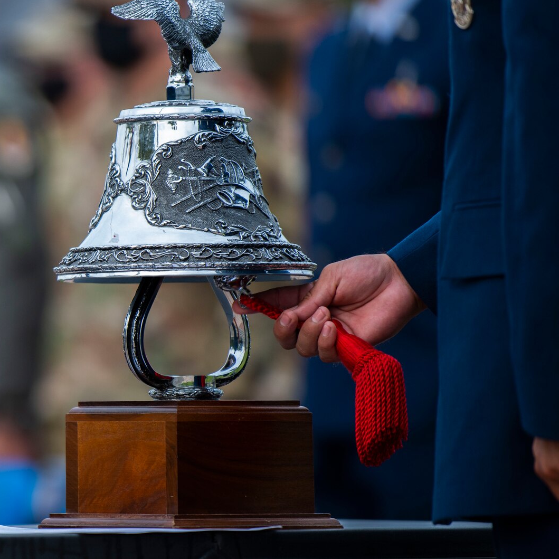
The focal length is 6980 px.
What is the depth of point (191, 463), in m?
5.70
